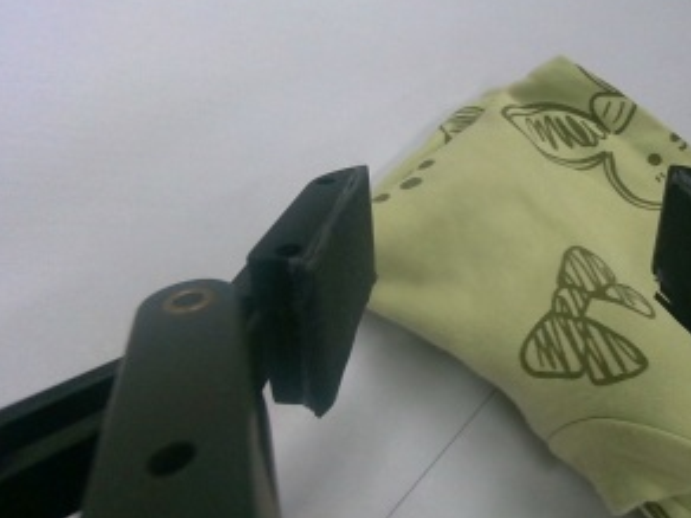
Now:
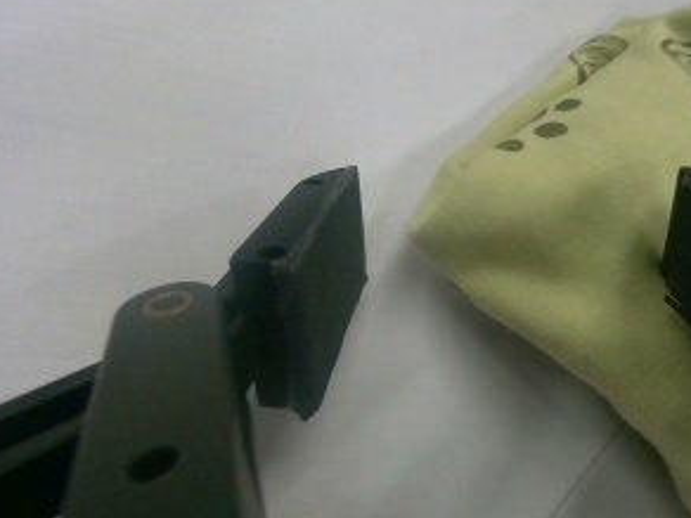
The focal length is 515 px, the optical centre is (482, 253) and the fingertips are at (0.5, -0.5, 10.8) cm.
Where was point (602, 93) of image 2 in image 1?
[451, 153]
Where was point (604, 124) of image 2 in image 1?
[450, 175]
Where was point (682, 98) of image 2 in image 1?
[513, 149]
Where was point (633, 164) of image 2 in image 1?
[476, 200]
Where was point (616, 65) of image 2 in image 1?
[471, 128]
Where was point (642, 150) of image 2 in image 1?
[485, 188]
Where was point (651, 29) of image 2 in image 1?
[498, 99]
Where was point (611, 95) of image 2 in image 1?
[459, 153]
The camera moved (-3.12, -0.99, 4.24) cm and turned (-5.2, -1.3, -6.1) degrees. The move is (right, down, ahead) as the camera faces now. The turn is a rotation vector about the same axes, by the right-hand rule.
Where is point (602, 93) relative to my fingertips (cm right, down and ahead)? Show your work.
Match in image 1: (451, 153)
Lens distortion: small
Corrected for the turn = (451, 153) rotated by (5.2, 1.3, 6.1) degrees = (476, 101)
Disparity in x = 476 − 602 = -126 px
Pixels from centre = 476 − 482 = -6 px
Depth = (focal length × move right − pixels from centre × move ahead) ÷ disparity = (515 × (-3.12) − (-6) × 4.24) ÷ (-126) = (-1606.8 − (-25.44)) ÷ (-126) = -1581.36 ÷ (-126) = 12.6 cm
Right of the camera = (x − centre x) × depth ÷ focal length = (602 − 482) × 12.6 ÷ 515 = 2.9 cm
Down from the camera = (y − centre y) × depth ÷ focal length = (93 − 253) × 12.6 ÷ 515 = -3.9 cm
From the fingertips = (right, down, depth) − fingertips = (2.9, -3.9, 12.6) − (0.5, -0.5, 10.8) = (2.4, -3.4, 1.8) cm
Would the fingertips close on that exact spot? no
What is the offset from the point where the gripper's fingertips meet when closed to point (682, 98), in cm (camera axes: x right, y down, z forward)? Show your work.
Match in image 1: (513, 149)
Lens distortion: small
Corrected for the turn = (513, 149) rotated by (5.2, 1.3, 6.1) degrees = (539, 104)
Disparity in x = 539 − 682 = -143 px
Pixels from centre = 539 − 482 = 57 px
Depth = (focal length × move right − pixels from centre × move ahead) ÷ disparity = (515 × (-3.12) − 57 × 4.24) ÷ (-143) = (-1606.8 − 241.68) ÷ (-143) = -1848.48 ÷ (-143) = 12.9 cm
Right of the camera = (x − centre x) × depth ÷ focal length = (682 − 482) × 12.9 ÷ 515 = 5.0 cm
Down from the camera = (y − centre y) × depth ÷ focal length = (98 − 253) × 12.9 ÷ 515 = -3.9 cm
From the fingertips = (right, down, depth) − fingertips = (5.0, -3.9, 12.9) − (0.5, -0.5, 10.8) = (4.5, -3.4, 2.1) cm
Would the fingertips close on that exact spot? no
